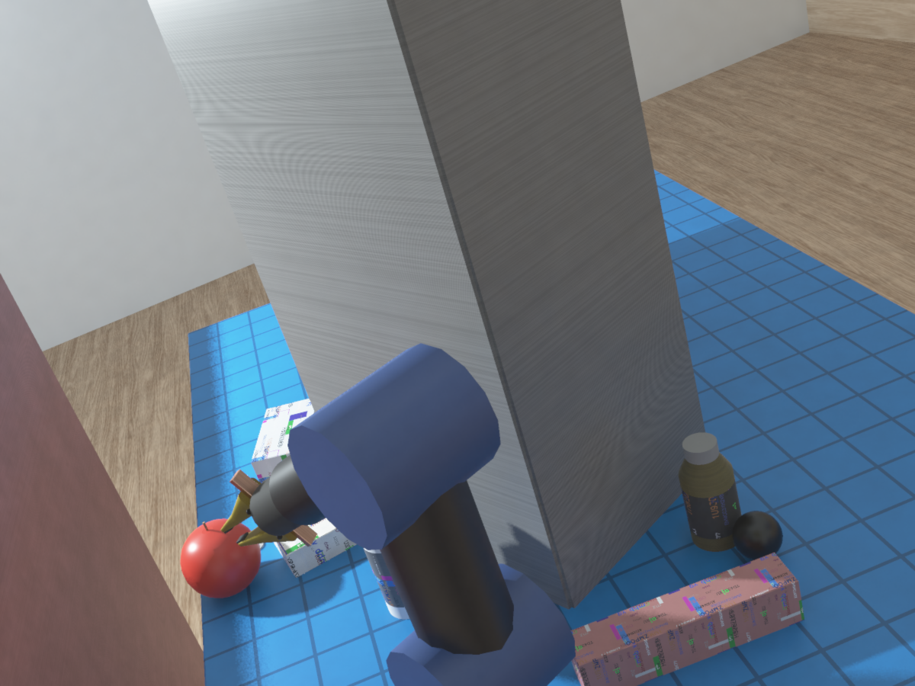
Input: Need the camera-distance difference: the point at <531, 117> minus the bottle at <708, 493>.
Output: -0.117 meters
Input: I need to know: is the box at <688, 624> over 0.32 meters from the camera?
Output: yes
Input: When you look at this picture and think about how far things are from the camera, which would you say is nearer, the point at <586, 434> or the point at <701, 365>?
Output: the point at <586, 434>
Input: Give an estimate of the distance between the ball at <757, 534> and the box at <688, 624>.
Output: 0.121 meters
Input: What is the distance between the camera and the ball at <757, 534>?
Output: 0.869 meters
